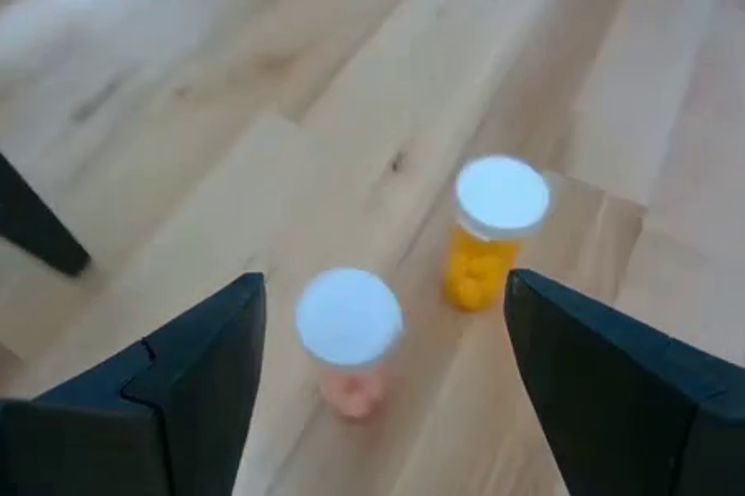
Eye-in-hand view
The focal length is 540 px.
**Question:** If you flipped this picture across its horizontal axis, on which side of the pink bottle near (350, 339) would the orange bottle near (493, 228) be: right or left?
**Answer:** right

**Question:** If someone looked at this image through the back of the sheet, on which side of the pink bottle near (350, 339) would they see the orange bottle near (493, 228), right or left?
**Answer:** left

